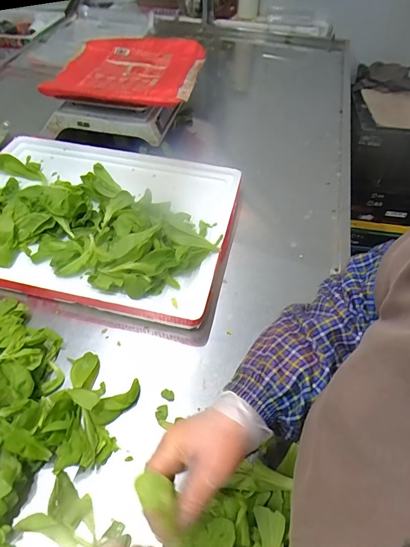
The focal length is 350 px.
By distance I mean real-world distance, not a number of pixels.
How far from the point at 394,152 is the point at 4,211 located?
51.90 inches

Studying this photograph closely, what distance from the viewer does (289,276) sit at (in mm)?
652

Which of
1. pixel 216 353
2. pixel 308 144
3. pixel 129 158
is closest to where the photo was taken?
pixel 216 353

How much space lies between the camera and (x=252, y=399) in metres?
0.331

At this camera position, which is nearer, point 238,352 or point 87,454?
point 87,454

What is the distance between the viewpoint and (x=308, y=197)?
78.2 cm

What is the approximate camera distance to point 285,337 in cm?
36.3

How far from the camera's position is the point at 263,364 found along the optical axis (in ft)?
1.126

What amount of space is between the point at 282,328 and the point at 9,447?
331mm

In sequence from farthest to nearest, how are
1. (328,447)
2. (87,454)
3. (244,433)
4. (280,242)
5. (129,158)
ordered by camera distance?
(129,158) → (280,242) → (87,454) → (244,433) → (328,447)

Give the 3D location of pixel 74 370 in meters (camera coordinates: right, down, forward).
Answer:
(-0.182, 0.135, 0.493)

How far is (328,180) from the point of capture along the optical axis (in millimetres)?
835

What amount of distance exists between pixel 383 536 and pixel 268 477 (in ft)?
0.836

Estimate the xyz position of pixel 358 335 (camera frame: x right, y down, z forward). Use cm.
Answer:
(15.9, 6.4, 36.5)

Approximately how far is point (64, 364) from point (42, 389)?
0.061 m

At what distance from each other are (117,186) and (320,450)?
63.8cm

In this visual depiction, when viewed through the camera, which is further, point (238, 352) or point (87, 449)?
point (238, 352)

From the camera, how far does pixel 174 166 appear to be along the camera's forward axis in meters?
0.766

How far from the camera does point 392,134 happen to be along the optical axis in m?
1.303

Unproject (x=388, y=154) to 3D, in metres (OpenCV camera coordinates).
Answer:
(0.693, -0.448, 1.331)

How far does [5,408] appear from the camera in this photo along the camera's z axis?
16.44 inches

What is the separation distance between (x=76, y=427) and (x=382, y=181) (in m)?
1.464

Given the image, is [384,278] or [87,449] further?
[87,449]
